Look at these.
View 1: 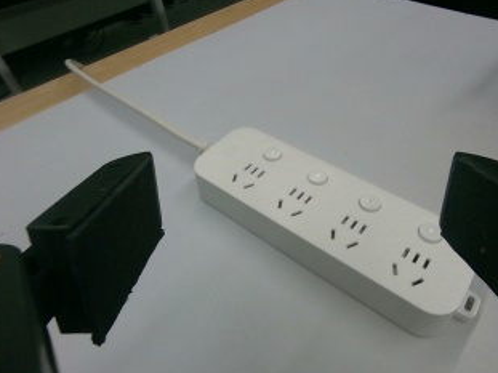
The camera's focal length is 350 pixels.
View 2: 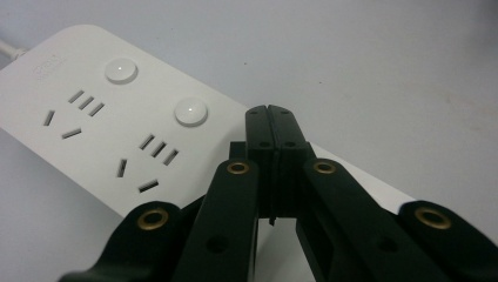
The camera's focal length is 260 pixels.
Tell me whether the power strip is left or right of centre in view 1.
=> right
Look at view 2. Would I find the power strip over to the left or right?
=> left
